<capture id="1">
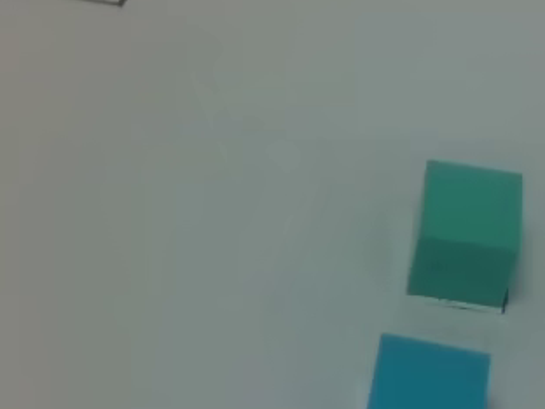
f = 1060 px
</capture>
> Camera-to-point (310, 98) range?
0.514m
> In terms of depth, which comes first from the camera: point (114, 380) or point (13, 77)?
Point (114, 380)
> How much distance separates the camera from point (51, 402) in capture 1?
0.395m
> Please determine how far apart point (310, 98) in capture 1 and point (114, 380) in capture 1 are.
0.179m
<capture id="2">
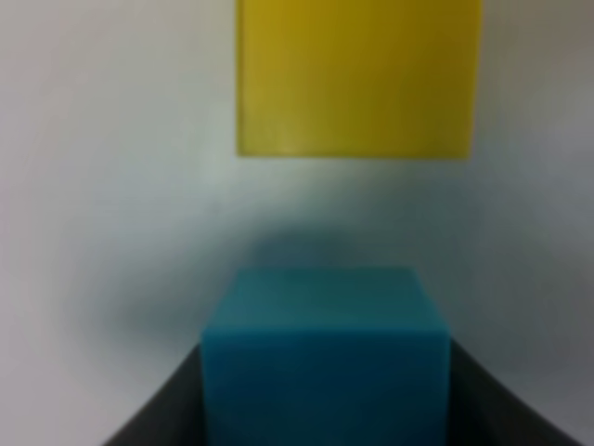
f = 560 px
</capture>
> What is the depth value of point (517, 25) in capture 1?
0.562m
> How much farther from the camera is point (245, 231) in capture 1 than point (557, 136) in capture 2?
0.312m
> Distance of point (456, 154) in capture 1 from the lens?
0.494m
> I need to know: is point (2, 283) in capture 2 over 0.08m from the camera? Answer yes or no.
Yes
